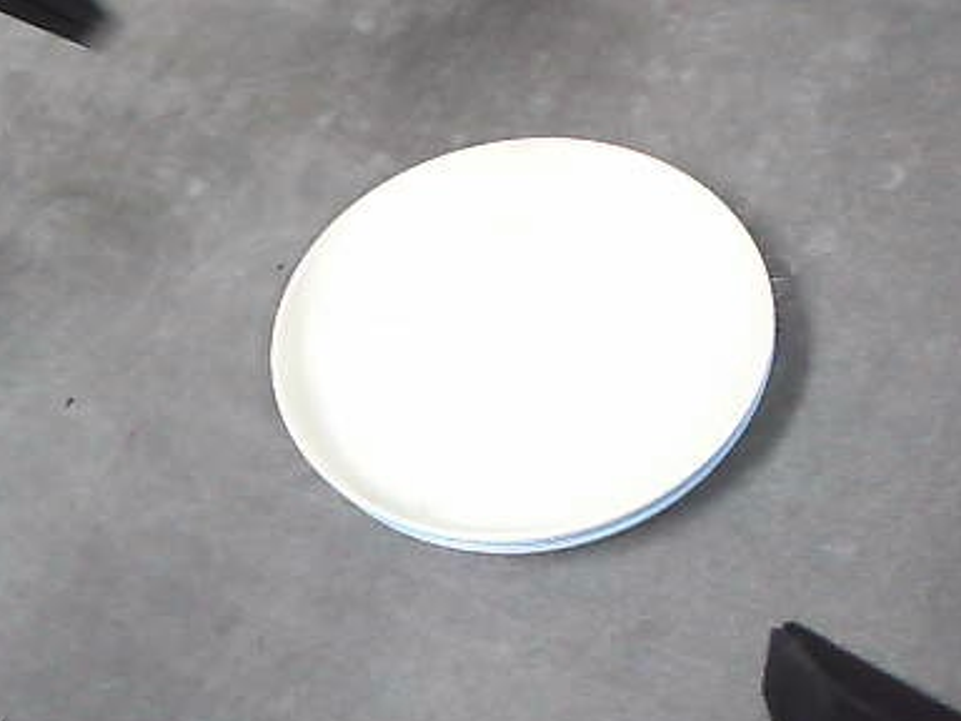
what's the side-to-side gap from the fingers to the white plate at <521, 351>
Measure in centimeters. 7.3 to the right
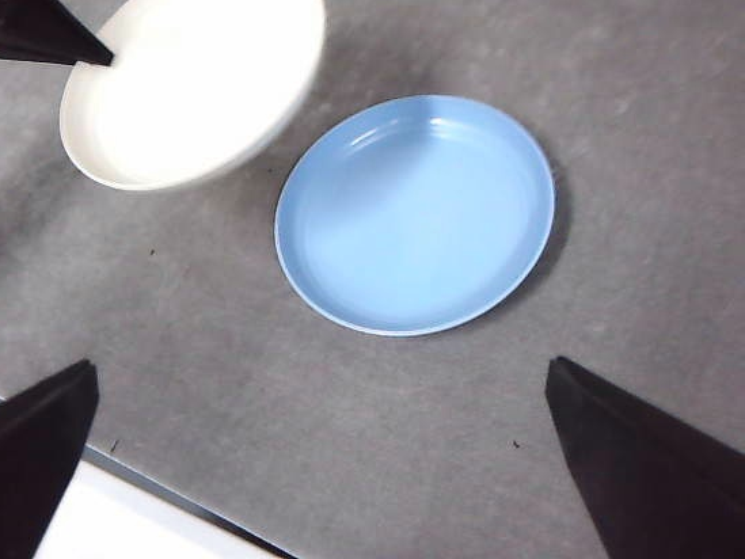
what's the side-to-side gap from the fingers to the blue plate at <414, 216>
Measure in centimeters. 6.8 to the right
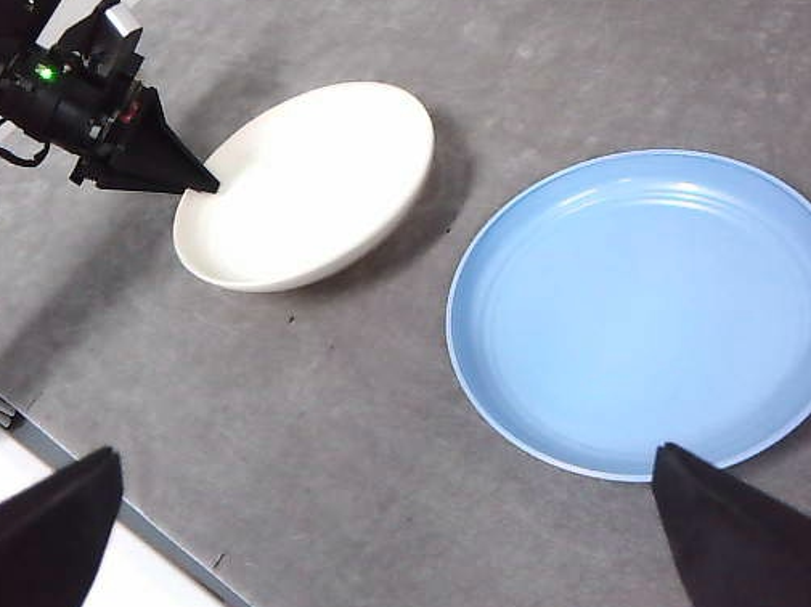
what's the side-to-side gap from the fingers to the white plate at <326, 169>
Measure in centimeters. 4.5 to the left
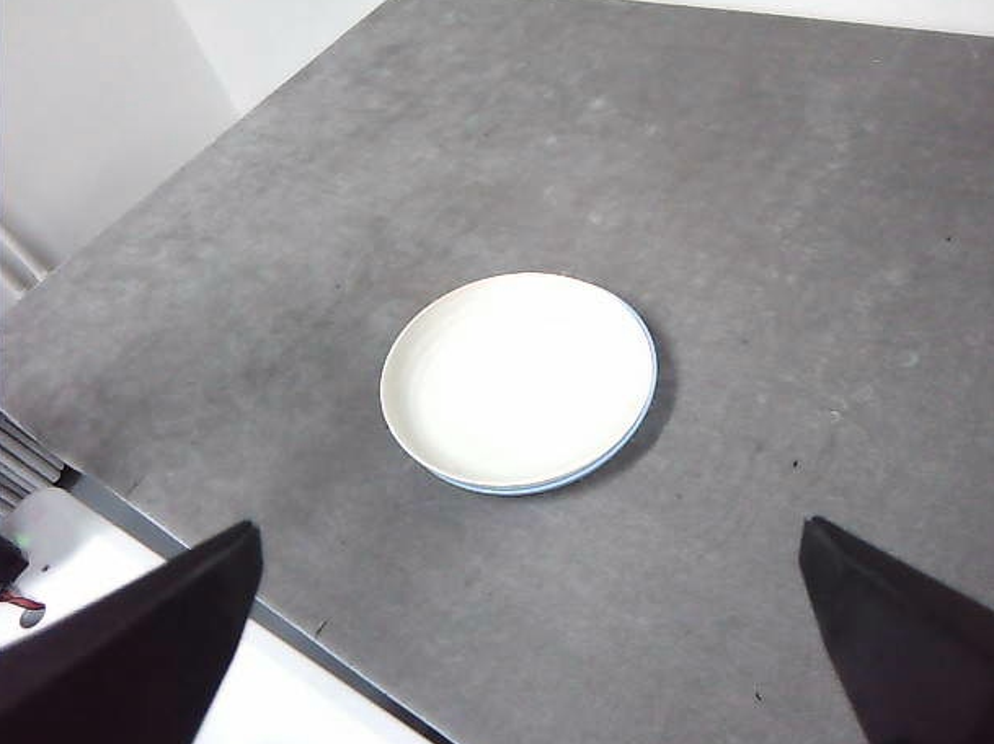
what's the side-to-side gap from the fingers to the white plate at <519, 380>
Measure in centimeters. 0.8 to the left
